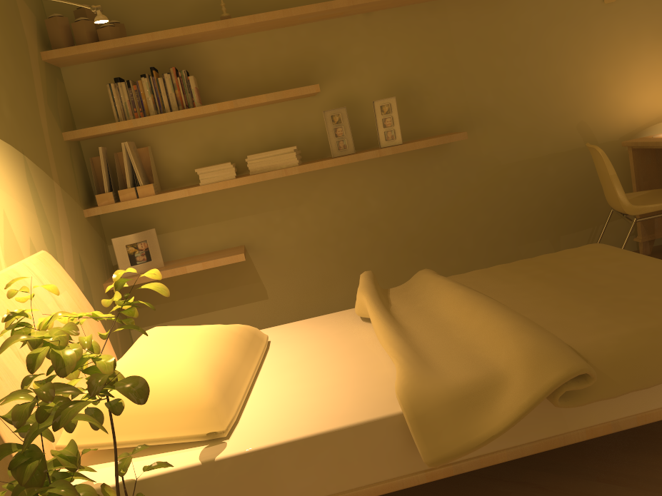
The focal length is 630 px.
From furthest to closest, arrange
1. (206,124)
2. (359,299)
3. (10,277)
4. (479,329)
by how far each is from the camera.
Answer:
(206,124) > (359,299) > (10,277) > (479,329)

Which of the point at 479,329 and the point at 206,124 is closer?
the point at 479,329

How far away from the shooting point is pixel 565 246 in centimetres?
397

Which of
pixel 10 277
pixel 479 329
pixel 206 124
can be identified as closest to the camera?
pixel 479 329

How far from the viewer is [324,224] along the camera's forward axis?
12.3 ft

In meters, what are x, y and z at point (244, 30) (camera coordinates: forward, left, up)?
(3.40, 0.46, 1.17)

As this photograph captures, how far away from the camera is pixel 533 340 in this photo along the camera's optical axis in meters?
1.68

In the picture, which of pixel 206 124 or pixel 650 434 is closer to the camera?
pixel 650 434

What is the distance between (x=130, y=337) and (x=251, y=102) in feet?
5.00

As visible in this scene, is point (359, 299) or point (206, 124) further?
point (206, 124)

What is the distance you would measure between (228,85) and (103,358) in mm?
2431

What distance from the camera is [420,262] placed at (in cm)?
387

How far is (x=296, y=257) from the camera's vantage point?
3.77 metres

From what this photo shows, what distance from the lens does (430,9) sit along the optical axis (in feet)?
11.9

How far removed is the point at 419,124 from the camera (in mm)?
3735

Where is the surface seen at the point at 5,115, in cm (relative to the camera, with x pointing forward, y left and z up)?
(251, 128, 52)

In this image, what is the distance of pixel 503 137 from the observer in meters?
3.81

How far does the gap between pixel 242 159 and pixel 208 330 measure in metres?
1.66

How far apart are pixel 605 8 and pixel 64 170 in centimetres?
321

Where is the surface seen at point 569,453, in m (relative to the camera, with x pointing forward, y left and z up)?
(1.98, -0.75, -0.65)

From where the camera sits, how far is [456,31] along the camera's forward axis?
3.68 m

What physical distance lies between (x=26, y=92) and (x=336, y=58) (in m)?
1.64

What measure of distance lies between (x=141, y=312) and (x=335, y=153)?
146cm
